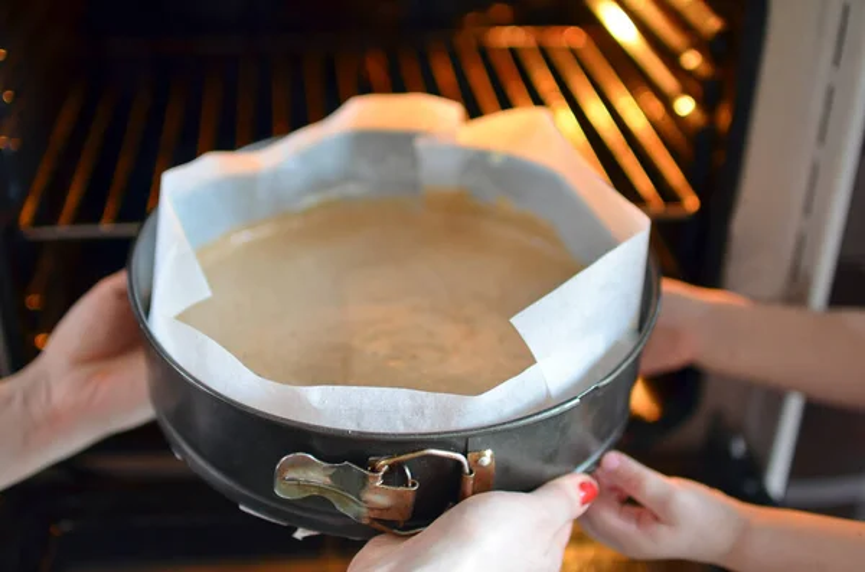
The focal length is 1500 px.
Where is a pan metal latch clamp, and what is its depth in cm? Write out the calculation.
Pixel: (372, 484)
Opposite edges: (274, 487), (493, 479)
Size in the image = sqrt((493 - 274)^2 + (487 - 479)^2) = 219 px
Actual size: about 8.5 cm
Depth = focal length * actual size / size in the image = 1500 * 8.5 / 219 = 58.2 cm
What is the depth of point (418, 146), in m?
0.765
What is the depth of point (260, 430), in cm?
58.1
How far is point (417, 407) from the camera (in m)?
0.585
